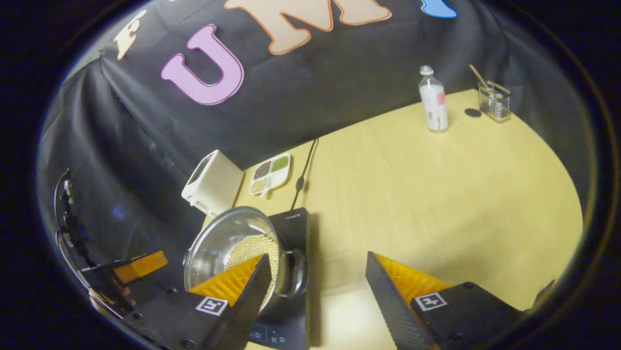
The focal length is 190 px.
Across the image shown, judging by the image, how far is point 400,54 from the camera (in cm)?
39.6

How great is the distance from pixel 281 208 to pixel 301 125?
0.33 meters

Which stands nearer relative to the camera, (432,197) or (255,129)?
(432,197)

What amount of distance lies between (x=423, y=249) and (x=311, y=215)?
224 mm

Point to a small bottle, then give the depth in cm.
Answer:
(433, 98), 30.0 cm

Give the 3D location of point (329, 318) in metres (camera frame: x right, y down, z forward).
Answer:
(0.027, 0.239, 0.195)

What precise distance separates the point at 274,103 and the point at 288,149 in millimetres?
200

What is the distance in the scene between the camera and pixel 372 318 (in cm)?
17.0

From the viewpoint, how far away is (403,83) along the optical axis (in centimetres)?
46.3

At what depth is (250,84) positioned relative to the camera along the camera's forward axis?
0.50 metres

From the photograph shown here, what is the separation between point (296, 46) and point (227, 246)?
1.948ft

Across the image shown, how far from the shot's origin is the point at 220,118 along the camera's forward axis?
573 mm

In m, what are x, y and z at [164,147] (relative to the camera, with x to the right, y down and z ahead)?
(-0.611, -0.134, 0.596)

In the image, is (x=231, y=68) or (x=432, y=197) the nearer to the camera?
(x=432, y=197)

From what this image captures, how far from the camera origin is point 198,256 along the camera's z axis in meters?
0.30

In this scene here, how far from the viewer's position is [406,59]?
404mm

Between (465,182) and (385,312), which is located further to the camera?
(465,182)

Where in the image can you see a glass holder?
(494, 100)

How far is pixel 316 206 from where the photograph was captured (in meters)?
0.38
